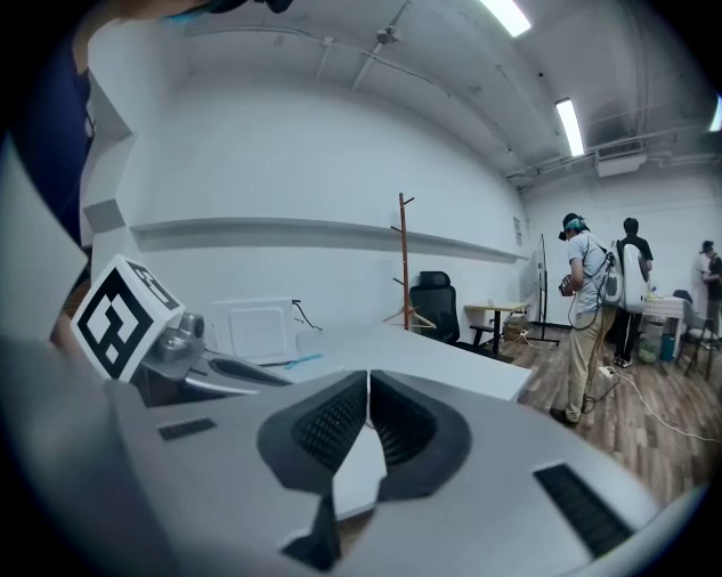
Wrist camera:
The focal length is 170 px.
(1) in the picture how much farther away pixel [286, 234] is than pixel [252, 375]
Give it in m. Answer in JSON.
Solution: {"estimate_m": 0.98}
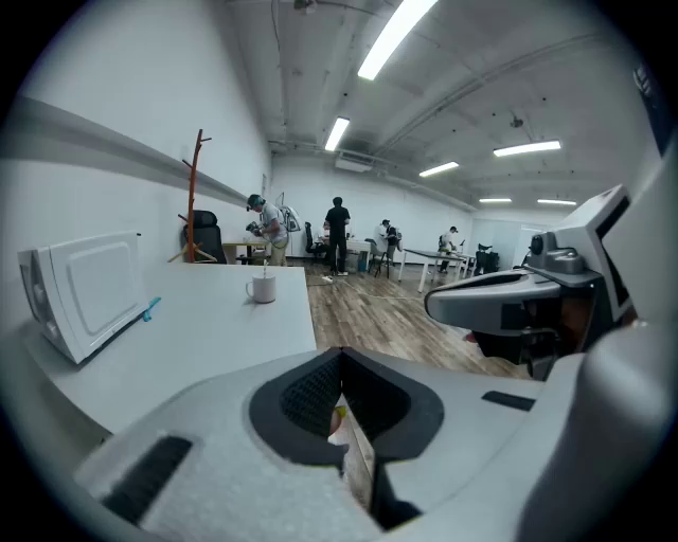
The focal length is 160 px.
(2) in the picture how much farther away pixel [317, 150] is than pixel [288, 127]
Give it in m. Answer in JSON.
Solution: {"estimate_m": 0.87}
